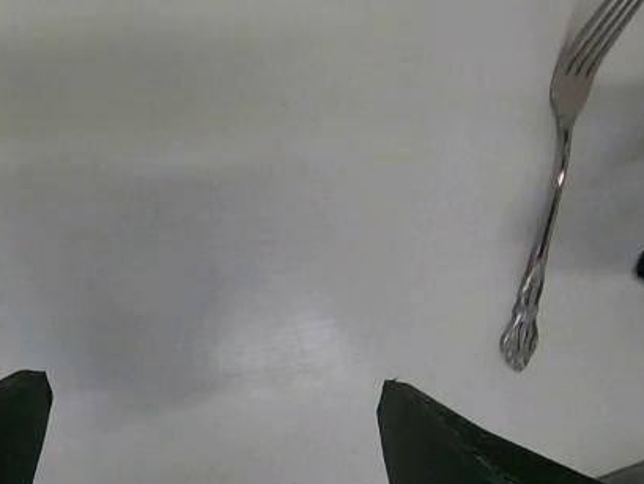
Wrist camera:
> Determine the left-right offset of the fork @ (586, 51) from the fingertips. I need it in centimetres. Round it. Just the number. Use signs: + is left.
-18
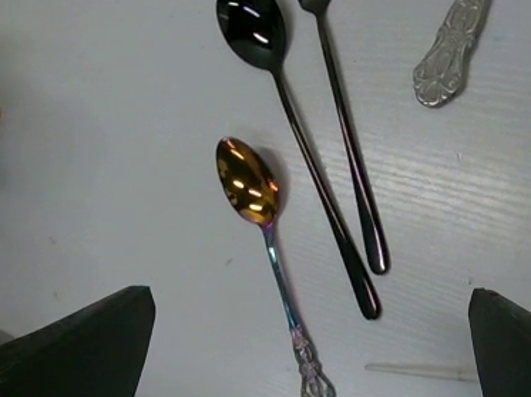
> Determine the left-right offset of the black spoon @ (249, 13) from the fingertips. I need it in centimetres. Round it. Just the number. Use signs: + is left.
4
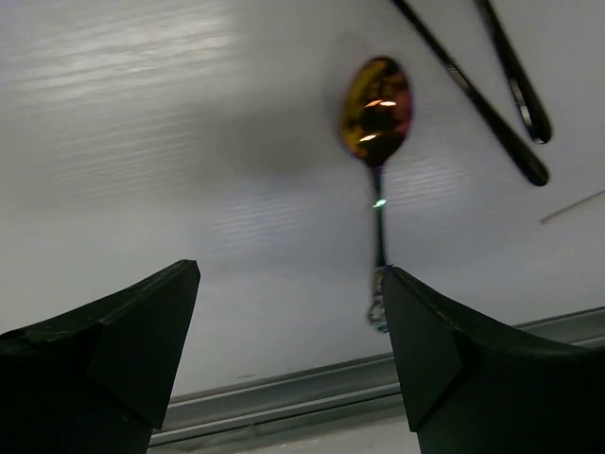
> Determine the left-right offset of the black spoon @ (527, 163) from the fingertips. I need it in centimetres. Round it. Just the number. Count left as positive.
-13
